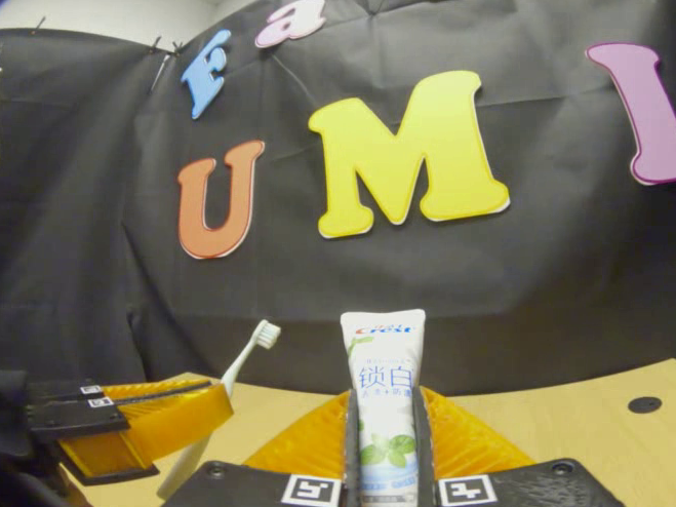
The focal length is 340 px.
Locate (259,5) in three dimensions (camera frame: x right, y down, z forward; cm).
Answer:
(-34.6, -100.1, 84.3)

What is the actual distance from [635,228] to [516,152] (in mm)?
235

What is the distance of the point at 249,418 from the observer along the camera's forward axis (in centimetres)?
51.2

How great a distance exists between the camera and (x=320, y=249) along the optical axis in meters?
0.628

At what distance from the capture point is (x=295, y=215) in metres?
0.668

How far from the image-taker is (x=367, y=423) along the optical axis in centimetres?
10.2

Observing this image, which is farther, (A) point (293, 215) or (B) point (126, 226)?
(B) point (126, 226)

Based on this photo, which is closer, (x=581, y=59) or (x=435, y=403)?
(x=435, y=403)

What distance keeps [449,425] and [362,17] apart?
35.72 inches

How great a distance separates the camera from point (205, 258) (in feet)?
2.637

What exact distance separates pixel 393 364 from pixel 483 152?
1.521 ft

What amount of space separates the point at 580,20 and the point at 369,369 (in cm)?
76.9

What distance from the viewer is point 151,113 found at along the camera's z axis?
1054 mm

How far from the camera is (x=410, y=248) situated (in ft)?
1.767

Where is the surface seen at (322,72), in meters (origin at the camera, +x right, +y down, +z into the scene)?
(-0.054, -0.473, 0.661)

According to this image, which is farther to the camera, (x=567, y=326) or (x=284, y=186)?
(x=284, y=186)

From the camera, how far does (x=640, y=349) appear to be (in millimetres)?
340

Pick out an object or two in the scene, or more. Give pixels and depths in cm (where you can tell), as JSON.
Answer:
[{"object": "toothbrush", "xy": [231, 378]}, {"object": "wooden desktop", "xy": [613, 450], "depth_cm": 20.1}, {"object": "white toothpaste tube", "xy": [384, 408], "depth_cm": 10.9}]
